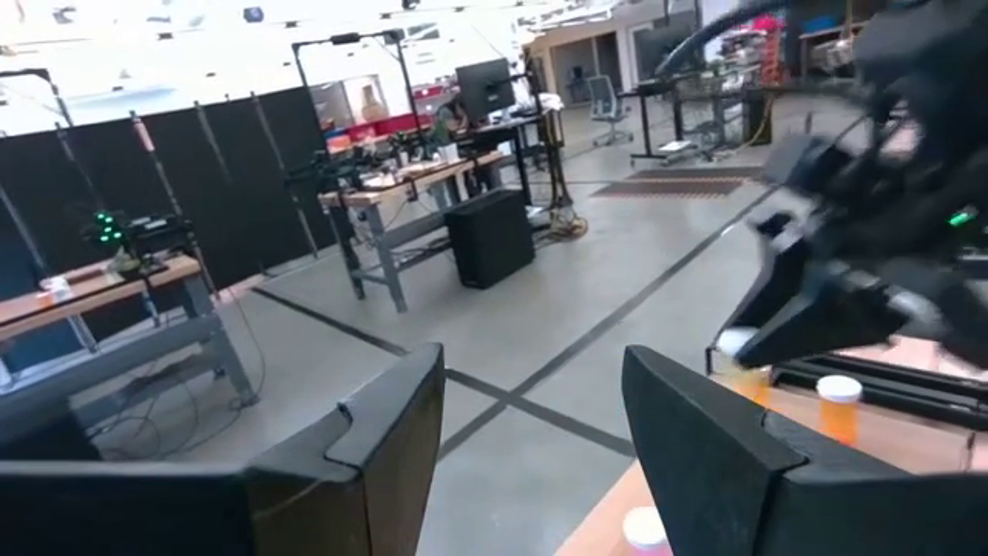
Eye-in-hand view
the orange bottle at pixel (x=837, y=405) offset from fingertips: Right by 242 mm, down by 156 mm, forward by 218 mm.
